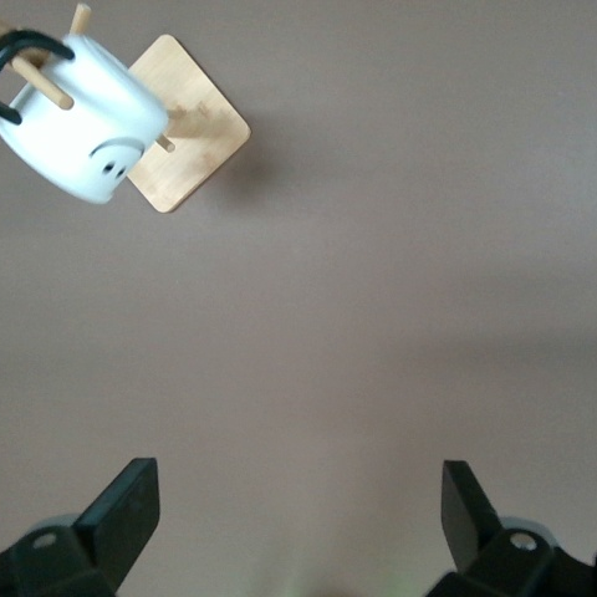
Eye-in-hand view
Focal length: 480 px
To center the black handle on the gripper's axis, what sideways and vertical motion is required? Left 183 millimeters, up 213 millimeters.
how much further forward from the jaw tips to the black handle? 151 millimeters.
